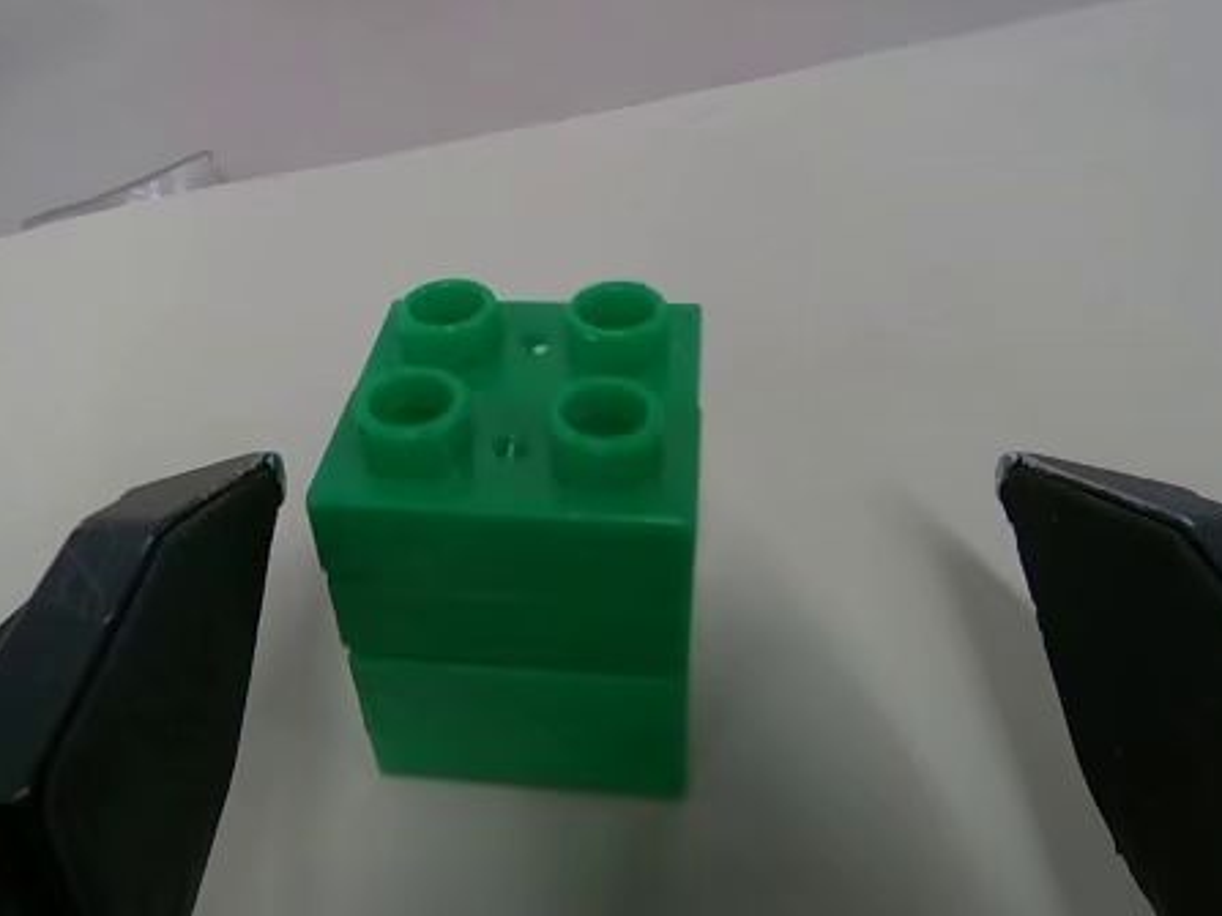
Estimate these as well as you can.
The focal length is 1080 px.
sensor-to-green cube distance: 8.3 cm.
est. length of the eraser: Not visible.
